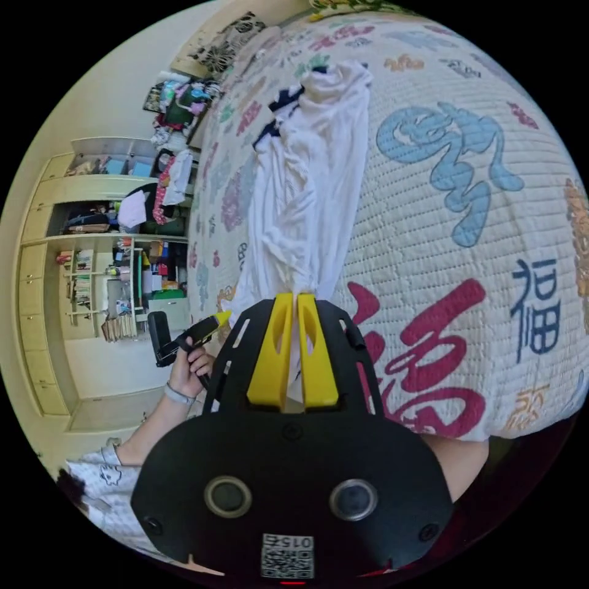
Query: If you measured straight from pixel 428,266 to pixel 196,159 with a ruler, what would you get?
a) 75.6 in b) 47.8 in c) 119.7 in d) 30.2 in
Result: a
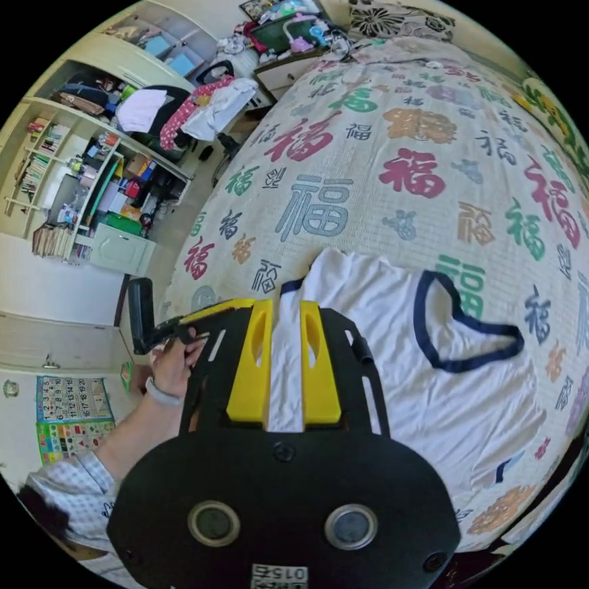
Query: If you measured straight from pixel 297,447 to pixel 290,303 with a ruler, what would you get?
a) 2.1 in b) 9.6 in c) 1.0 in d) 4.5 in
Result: b
